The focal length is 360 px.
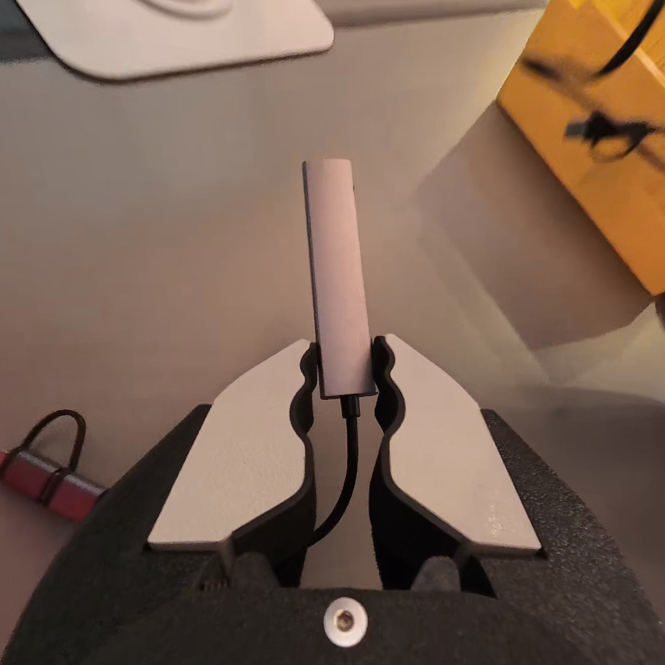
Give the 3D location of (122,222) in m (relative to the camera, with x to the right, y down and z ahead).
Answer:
(-0.122, -0.062, 0.226)

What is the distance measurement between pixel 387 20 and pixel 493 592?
49.8 centimetres

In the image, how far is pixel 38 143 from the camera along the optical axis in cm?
23.1

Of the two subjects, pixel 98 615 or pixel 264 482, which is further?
pixel 264 482

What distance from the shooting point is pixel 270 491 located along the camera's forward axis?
6.9 cm

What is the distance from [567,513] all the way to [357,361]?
0.084 meters

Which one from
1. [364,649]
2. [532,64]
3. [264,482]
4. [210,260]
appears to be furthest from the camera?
[532,64]

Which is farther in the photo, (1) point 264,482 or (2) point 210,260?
(2) point 210,260

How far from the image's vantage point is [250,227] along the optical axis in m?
0.250

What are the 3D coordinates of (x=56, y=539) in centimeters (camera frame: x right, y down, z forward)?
(-12.0, 9.1, 15.5)

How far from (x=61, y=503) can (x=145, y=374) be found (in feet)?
0.220

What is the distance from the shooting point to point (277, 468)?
0.245ft

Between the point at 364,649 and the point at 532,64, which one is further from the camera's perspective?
the point at 532,64

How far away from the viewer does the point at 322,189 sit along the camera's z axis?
0.531ft

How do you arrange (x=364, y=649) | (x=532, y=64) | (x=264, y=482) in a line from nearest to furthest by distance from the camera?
(x=364, y=649), (x=264, y=482), (x=532, y=64)

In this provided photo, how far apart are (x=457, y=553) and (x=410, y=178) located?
12.23 inches

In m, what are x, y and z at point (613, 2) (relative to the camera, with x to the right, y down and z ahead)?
(0.291, -0.335, 0.397)

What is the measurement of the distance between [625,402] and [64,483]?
0.383 metres

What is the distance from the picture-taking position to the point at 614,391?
0.289 m

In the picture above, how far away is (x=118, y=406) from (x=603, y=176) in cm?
44.0

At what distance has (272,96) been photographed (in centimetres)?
30.5

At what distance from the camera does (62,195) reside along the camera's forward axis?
8.74 inches

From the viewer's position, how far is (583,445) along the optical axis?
0.258m
